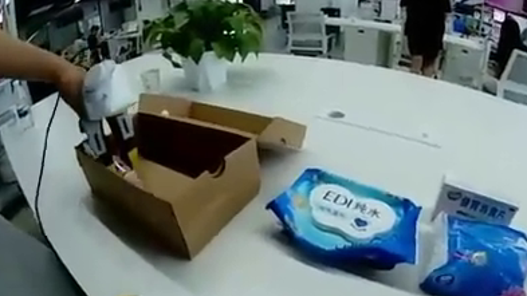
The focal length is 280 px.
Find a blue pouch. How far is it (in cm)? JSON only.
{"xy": [490, 260], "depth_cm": 23.4}
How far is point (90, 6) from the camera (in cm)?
408.9
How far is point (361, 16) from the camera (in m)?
4.781
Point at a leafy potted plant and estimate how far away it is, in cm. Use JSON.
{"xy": [209, 32], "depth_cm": 71.9}
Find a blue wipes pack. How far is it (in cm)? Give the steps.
Location: (346, 223)
Opposite edges: (272, 199), (416, 247)
Apparent size = √((416 - 272)² + (247 - 199)²) = 152 px
Actual size ≈ 17.4 cm
Depth = focal length × actual size / apparent size = 280 × 17.4 / 152 = 32.1 cm
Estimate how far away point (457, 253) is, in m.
0.253
